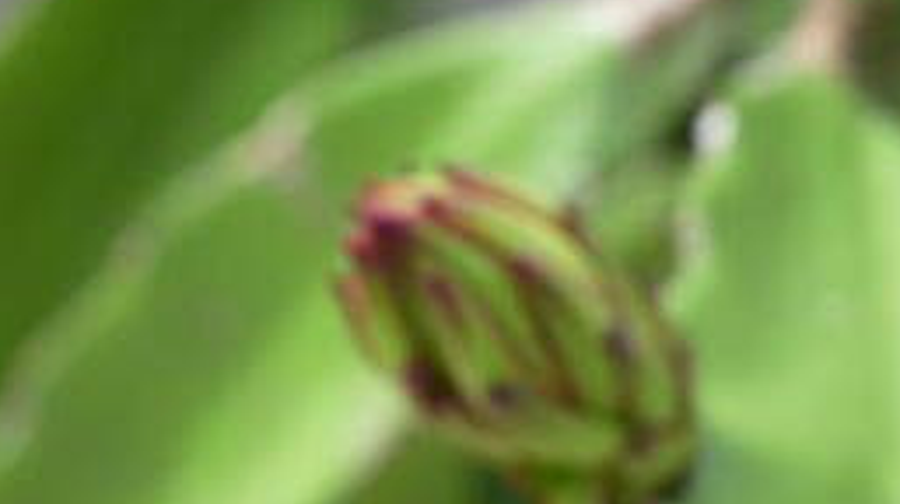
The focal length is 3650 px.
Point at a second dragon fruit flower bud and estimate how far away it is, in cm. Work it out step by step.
Pixel: (523, 344)
Opposite edges: (365, 187), (667, 488)
Span in pixels = √((667 − 365)² + (488 − 187)²) = 426 px
Real span ≈ 4.4 cm
Depth = focal length × real span ÷ span in pixels = 3650 × 4.4 ÷ 426 = 37.7 cm
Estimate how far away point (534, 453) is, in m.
0.383
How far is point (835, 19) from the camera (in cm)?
44.1
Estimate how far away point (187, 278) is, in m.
0.474
